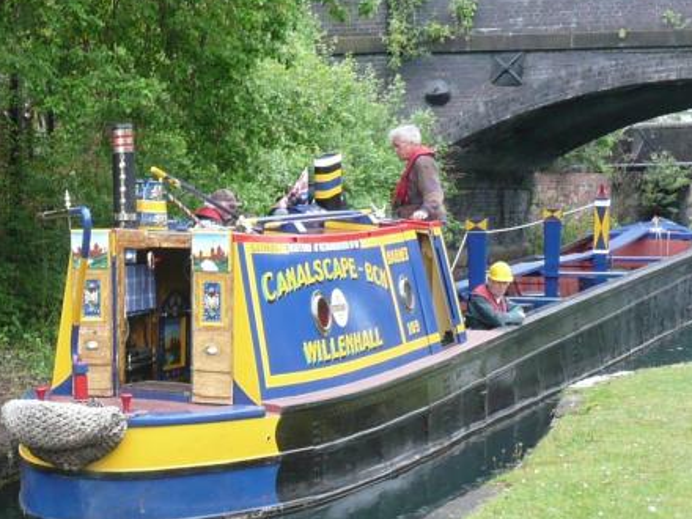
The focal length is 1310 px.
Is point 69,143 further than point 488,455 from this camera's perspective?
Yes

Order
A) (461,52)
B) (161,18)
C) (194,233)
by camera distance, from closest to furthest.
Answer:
(194,233) < (161,18) < (461,52)

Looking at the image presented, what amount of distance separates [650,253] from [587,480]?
1386 cm

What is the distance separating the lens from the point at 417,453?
9.52 m

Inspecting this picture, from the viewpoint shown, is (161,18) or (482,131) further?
(482,131)

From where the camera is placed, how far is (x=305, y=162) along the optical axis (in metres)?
15.5

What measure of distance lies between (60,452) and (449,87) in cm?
1515

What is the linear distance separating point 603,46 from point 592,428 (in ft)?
41.4

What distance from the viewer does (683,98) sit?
76.4 ft

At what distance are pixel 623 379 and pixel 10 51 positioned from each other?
5.71 metres

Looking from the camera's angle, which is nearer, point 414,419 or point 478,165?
point 414,419

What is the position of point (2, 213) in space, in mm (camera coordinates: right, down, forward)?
(-3427, -466, 12854)

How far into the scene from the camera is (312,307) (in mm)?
8531

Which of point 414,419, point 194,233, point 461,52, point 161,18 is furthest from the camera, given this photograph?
point 461,52

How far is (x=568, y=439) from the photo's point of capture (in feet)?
27.9

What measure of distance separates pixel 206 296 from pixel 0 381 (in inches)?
103

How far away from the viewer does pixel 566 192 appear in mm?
31239

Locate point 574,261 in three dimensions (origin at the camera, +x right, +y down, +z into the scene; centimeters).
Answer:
(309, 3, 1807)

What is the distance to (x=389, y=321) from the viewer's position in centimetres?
956

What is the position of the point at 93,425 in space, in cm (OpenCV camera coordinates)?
(-140, 93, 720)

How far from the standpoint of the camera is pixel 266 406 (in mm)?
7877

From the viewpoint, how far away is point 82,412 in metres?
7.26

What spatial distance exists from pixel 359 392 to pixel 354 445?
0.35 meters
